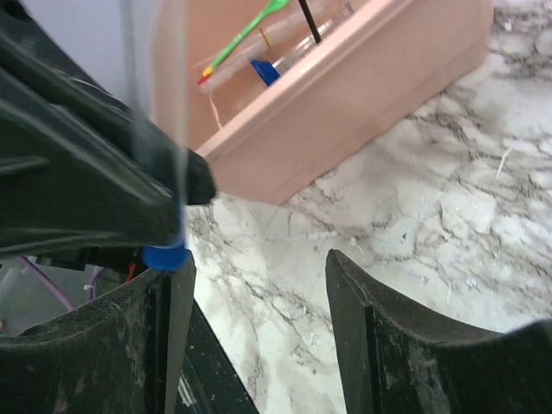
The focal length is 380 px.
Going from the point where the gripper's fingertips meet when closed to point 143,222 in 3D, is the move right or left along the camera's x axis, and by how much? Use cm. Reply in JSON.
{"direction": "left", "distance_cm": 2.7}

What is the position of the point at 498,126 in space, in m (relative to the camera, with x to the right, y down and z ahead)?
(0.175, -0.063, 0.295)

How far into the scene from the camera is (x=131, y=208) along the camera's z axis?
0.307 ft

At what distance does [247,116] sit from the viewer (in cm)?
25.0

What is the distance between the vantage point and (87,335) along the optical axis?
0.218 feet

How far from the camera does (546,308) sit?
0.805 ft

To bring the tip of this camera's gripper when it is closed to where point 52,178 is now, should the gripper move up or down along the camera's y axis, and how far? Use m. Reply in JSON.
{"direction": "up", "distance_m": 0.027}

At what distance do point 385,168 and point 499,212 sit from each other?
0.100 meters

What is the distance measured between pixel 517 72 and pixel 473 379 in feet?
1.079

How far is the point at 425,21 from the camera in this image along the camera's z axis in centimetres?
23.9

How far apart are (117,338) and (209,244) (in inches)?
14.70

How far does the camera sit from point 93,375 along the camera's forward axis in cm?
6.6

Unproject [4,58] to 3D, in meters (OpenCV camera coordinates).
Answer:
(-0.071, -0.039, 0.096)

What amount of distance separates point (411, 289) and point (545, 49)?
21.4cm

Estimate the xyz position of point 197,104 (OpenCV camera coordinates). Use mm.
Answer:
(-89, -114, 418)

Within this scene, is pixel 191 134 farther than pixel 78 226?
Yes

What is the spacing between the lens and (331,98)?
0.267m

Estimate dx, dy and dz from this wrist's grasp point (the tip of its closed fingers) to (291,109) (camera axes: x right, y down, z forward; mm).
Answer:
(17, -87, 109)

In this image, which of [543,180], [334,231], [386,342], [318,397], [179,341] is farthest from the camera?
[334,231]

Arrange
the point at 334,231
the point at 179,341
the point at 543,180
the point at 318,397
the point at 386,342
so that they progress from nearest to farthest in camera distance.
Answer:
the point at 386,342 < the point at 179,341 < the point at 543,180 < the point at 318,397 < the point at 334,231

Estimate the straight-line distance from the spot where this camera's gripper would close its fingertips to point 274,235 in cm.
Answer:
24.4

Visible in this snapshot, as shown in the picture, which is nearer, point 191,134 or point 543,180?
point 543,180

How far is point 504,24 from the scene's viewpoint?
0.314m

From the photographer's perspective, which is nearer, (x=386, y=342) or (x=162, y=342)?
(x=386, y=342)

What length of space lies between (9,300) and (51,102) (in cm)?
82.1

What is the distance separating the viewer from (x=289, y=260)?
374 millimetres

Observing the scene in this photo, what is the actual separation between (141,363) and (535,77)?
1.105 feet
